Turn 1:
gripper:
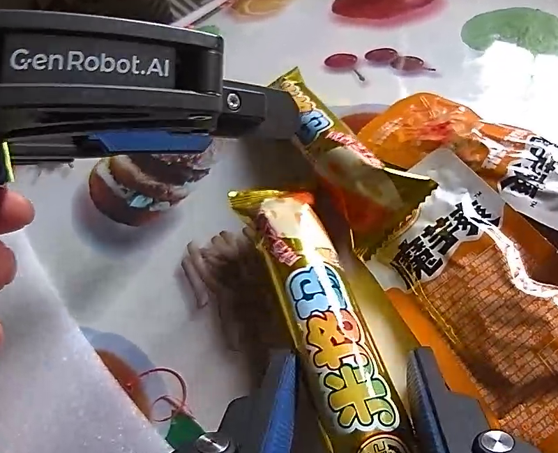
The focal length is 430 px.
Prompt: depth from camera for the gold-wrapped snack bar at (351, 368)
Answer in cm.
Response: It's 10.8 cm away.

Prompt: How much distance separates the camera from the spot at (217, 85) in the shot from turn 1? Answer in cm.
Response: Estimated at 9.2 cm.

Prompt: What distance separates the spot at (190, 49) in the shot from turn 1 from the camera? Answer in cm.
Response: Looks like 8.8 cm.

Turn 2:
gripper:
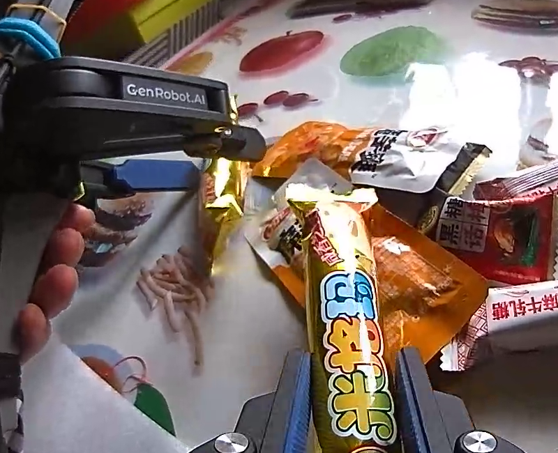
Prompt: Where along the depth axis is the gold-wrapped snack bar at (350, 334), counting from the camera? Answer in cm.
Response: It's 11.5 cm away.

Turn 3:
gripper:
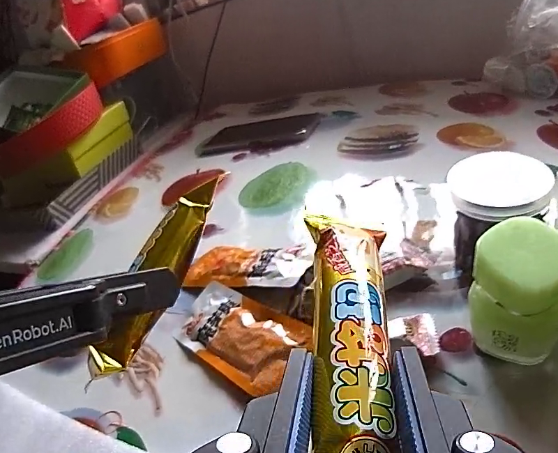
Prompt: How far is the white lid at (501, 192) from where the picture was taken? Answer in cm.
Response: The white lid at (501, 192) sits about 23.2 cm away.

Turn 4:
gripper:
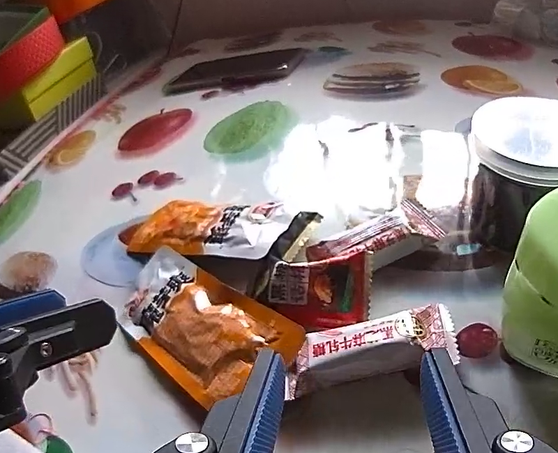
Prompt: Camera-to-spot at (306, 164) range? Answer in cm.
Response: That's 30.6 cm.

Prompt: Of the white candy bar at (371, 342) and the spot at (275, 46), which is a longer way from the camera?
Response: The spot at (275, 46), it's more distant.

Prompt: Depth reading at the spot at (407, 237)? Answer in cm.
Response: Maybe 20.7 cm.

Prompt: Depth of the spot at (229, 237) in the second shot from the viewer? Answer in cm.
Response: That's 22.5 cm.

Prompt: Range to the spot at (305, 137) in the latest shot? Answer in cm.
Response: It's 33.5 cm away.

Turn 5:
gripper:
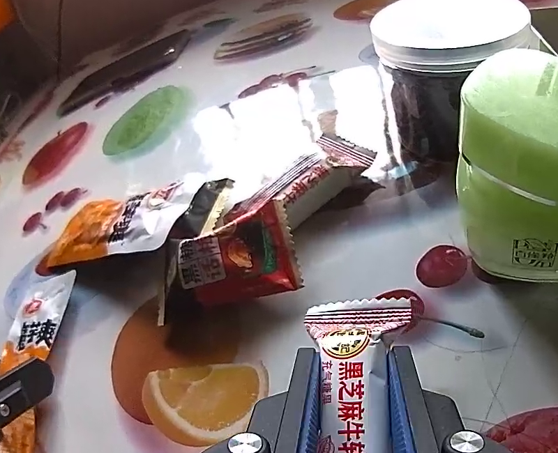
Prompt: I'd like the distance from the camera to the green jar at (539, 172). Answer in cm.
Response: It's 9.5 cm away.

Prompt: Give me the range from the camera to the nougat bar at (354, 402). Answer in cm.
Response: 10.2 cm or so.

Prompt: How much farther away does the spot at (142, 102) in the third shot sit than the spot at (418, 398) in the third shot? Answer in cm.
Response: Depth difference is 68.7 cm.

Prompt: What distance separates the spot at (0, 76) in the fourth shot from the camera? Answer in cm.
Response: Its depth is about 44.1 cm.

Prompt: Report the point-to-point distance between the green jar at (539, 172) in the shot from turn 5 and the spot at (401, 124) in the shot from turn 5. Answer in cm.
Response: 11.0 cm

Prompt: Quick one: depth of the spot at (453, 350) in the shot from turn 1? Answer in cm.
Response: 11.5 cm or so.

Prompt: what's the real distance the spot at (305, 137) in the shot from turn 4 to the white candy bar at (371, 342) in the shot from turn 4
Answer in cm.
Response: roughly 20.9 cm

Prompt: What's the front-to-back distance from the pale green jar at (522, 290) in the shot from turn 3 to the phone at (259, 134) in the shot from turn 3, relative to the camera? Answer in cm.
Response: by 41.4 cm

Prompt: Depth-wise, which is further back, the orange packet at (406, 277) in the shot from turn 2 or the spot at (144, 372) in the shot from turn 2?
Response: My answer is the spot at (144, 372) in the shot from turn 2.

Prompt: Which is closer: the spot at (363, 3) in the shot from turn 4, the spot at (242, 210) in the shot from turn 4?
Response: Going with the spot at (242, 210) in the shot from turn 4.

